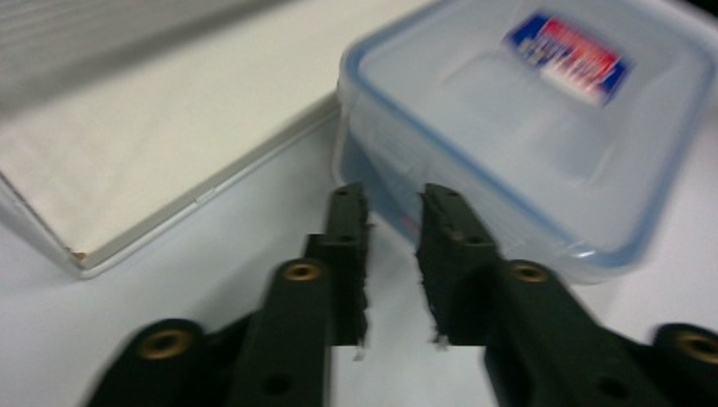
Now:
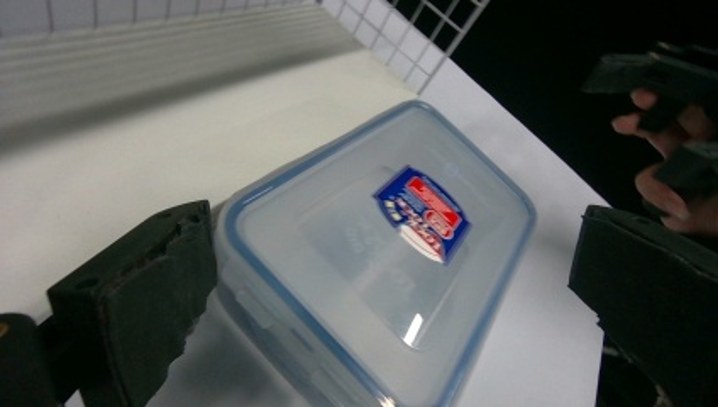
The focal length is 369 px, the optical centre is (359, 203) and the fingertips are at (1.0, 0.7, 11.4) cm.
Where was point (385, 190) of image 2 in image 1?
[515, 36]
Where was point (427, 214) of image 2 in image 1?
[573, 56]
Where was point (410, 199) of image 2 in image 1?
[548, 42]
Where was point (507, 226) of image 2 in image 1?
[681, 69]
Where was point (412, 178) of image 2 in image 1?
[547, 23]
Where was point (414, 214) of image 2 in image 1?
[555, 56]
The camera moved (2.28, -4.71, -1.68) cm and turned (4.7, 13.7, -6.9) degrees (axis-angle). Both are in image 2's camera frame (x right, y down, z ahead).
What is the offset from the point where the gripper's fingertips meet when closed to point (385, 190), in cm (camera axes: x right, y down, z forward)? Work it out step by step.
In image 1: (515, 36)
Lens distortion: small
With the camera's turn undone = (515, 36) rotated by (-4.7, -13.7, 6.9) degrees = (431, 94)
Disparity in y = 94 − 190 = -96 px
Pixels from centre = 94 − 203 = -109 px
Depth = (focal length × move down − pixels from centre × move ahead) ÷ disparity = (369 × (-4.71) − (-109) × (-1.68)) ÷ (-96) = (-1737.99 − 183.12) ÷ (-96) = -1921.11 ÷ (-96) = 20.0 cm
Right of the camera = (x − centre x) × depth ÷ focal length = (385 − 359) × 20.0 ÷ 369 = 1.4 cm
Down from the camera = (y − centre y) × depth ÷ focal length = (190 − 203) × 20.0 ÷ 369 = -0.7 cm
From the fingertips = (right, down, depth) − fingertips = (1.4, -0.7, 20.0) − (1.0, 0.7, 11.4) = (0.4, -1.4, 8.6) cm
Between the fingers? no
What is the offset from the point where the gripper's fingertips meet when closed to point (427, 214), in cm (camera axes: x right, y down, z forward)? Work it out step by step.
In image 1: (573, 56)
Lens distortion: small
With the camera's turn undone = (573, 56) rotated by (-4.7, -13.7, 6.9) degrees = (476, 121)
Disparity in y = 121 − 214 = -93 px
Pixels from centre = 121 − 203 = -82 px
Depth = (focal length × move down − pixels from centre × move ahead) ÷ disparity = (369 × (-4.71) − (-82) × (-1.68)) ÷ (-93) = (-1737.99 − 137.76) ÷ (-93) = -1875.75 ÷ (-93) = 20.2 cm
Right of the camera = (x − centre x) × depth ÷ focal length = (427 − 359) × 20.2 ÷ 369 = 3.7 cm
Down from the camera = (y − centre y) × depth ÷ focal length = (214 − 203) × 20.2 ÷ 369 = 0.6 cm
From the fingertips = (right, down, depth) − fingertips = (3.7, 0.6, 20.2) − (1.0, 0.7, 11.4) = (2.7, -0.1, 8.8) cm
Between the fingers? no
